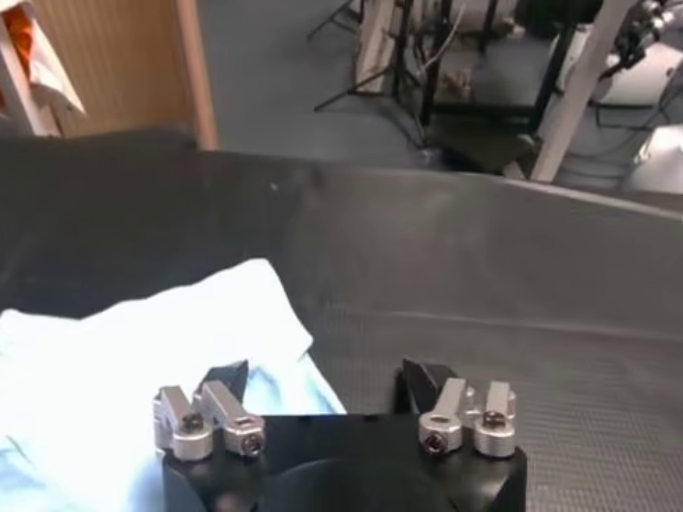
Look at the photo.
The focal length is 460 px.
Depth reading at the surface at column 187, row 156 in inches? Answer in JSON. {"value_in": 14.1}
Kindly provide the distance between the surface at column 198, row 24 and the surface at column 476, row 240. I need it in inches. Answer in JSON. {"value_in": 48.4}
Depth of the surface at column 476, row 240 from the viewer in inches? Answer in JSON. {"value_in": 12.1}
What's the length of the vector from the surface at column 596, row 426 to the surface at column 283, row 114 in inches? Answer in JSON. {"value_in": 86.3}
